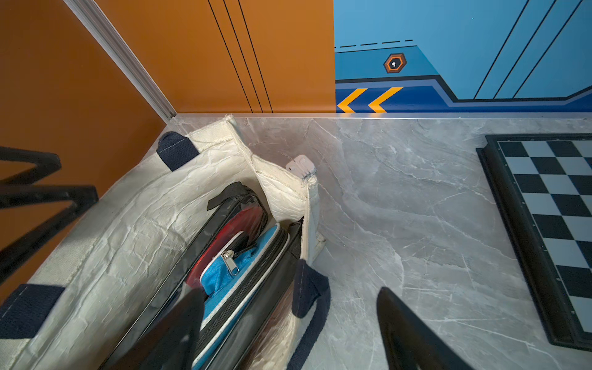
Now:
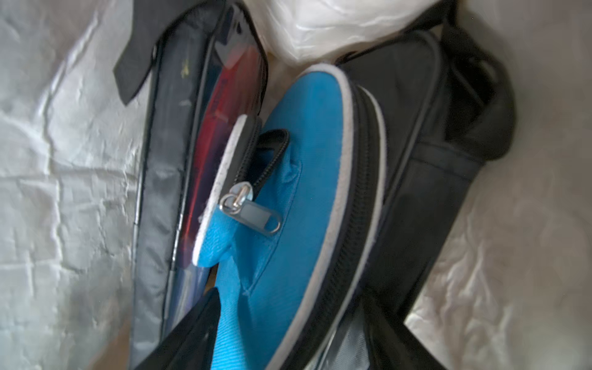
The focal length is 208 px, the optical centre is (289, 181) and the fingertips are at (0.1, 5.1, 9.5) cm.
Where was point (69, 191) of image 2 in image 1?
[167, 238]
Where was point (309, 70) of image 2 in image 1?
[275, 224]
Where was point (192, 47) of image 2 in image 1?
[233, 202]
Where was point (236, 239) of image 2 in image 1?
[220, 270]
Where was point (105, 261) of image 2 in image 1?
[155, 279]
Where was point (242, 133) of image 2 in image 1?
[238, 236]
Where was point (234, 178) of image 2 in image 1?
[229, 248]
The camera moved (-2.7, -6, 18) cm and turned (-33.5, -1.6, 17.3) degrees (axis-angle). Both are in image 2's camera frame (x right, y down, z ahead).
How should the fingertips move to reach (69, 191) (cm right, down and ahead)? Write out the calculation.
Same point in image 1: (167, 238)
Lens distortion: small
With the camera's turn undone = (167, 238) rotated by (33.5, 1.6, -17.3) degrees = (182, 147)
Parallax in x = 182 - 69 = 113 px
Pixels from centre = 182 - 289 = -107 px
Depth = (focal length * move right - pixels from centre * move ahead) / parallax = (208 * (-2.7) - (-107) * 18) / 113 = (-561.6 - (-1926)) / 113 = 1364.4 / 113 = 12.1 cm
Right of the camera = (x - centre x) * depth / focal length = (69 - 289) * 12.1 / 208 = -12.8 cm
Down from the camera = (y - centre y) * depth / focal length = (191 - 181) * 12.1 / 208 = 0.6 cm
Offset = (right, down, depth) - fingertips = (-12.8, 0.6, 12.1) - (0.1, 5.1, 9.5) = (-12.9, -4.5, 2.6) cm
Would closing now pinch that exact spot? no
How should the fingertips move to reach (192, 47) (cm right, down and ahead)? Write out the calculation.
Same point in image 1: (233, 202)
Lens distortion: small, but non-square pixels can throw off triangulation
Depth ≈ 8.9 cm
Right of the camera ≈ -4.2 cm
Down from the camera ≈ -5.4 cm
Offset = (right, down, depth) - fingertips = (-4.2, -5.4, 8.9) - (0.1, 5.1, 9.5) = (-4.3, -10.5, -0.6) cm
Would closing now pinch that exact spot? no
